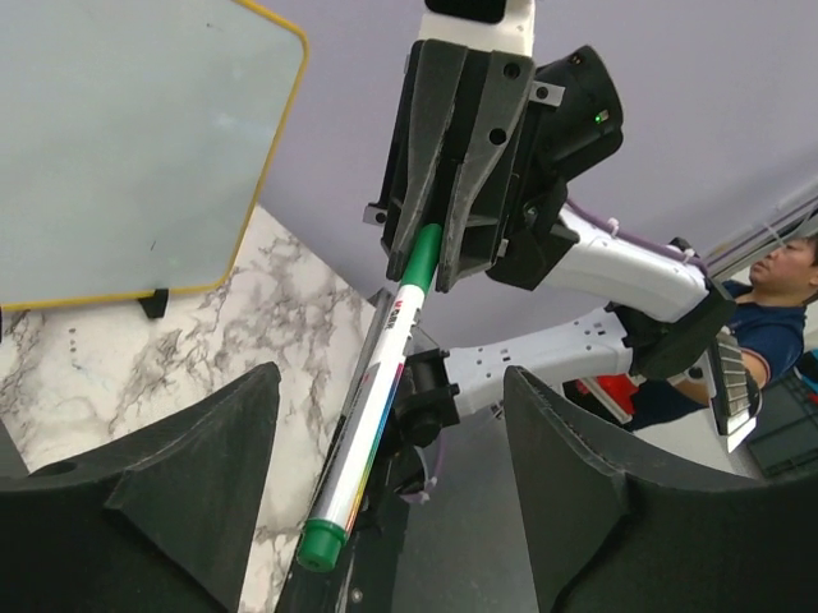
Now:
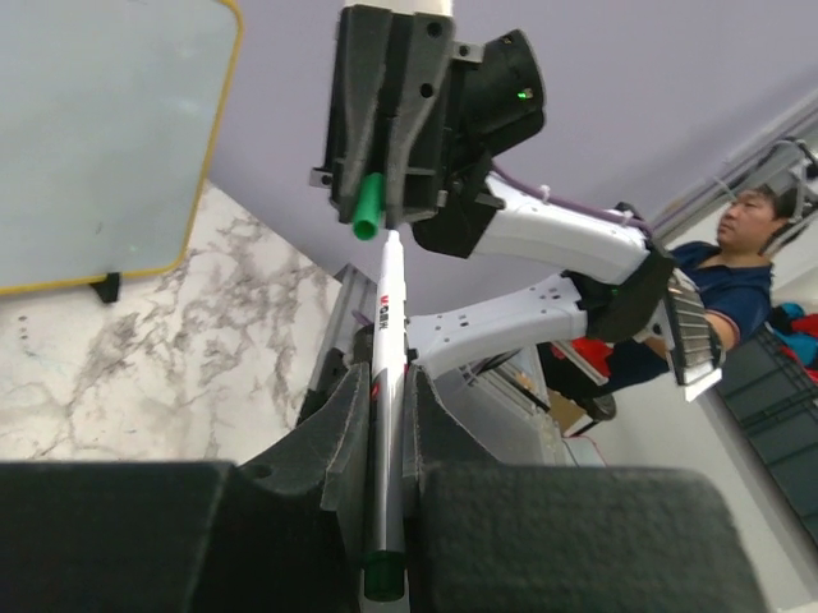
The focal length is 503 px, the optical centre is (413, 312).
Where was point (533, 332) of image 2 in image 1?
[576, 369]
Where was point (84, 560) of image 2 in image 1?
on the gripper
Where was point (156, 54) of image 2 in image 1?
[225, 78]
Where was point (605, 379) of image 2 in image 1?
[628, 418]
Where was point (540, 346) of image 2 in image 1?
[568, 381]
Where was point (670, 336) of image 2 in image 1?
[712, 382]
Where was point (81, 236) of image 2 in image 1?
[135, 252]
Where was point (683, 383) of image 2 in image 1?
[725, 434]
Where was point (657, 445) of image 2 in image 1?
hidden
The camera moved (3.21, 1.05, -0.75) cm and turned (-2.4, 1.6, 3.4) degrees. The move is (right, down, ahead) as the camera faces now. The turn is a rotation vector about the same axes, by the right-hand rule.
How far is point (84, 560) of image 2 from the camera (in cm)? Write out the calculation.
In image 1: it moves with the camera, so can't triangulate
Estimated depth: about 3.1 cm
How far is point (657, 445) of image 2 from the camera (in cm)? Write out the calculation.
In image 1: hidden, so can't triangulate
Estimated depth: about 235.7 cm
